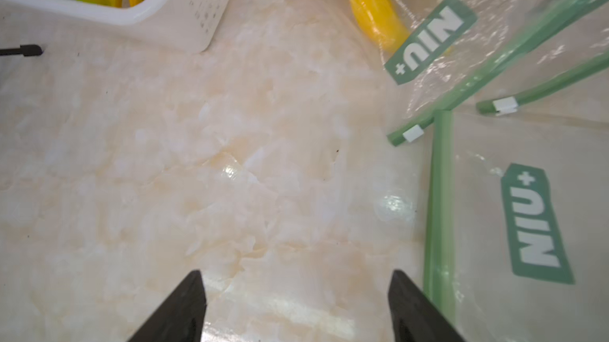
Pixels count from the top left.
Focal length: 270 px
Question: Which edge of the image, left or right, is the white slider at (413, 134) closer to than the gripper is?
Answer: Right.

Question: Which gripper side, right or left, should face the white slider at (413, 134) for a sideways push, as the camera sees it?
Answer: Right.

